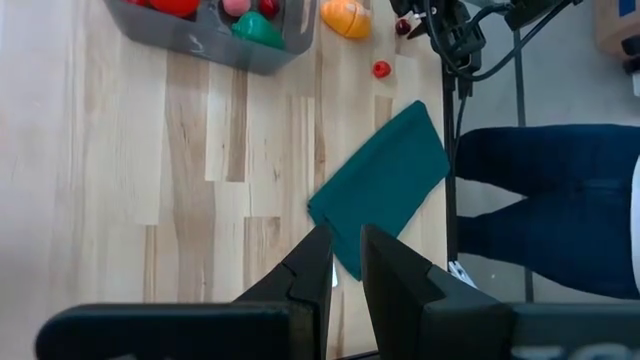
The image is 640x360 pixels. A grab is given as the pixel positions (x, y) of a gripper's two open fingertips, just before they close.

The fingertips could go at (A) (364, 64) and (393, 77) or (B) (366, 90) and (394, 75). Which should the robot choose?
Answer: A

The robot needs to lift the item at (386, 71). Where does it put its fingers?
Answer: [[362, 67], [394, 77]]

